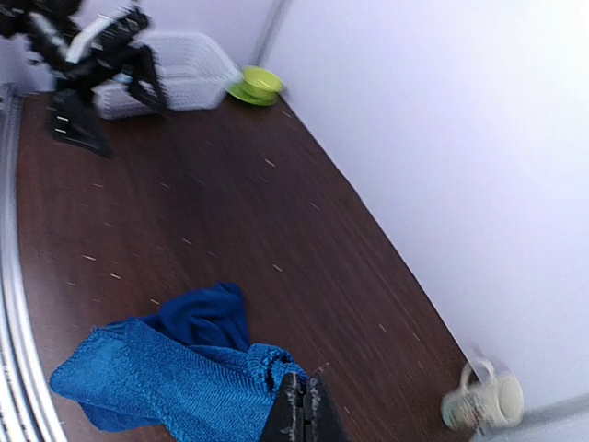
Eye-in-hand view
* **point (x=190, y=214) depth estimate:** 0.521m
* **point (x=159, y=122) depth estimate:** 0.613m
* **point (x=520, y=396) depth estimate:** 0.399m
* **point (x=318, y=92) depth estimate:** 0.757m
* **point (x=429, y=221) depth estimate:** 0.602m
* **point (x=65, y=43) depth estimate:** 0.224m
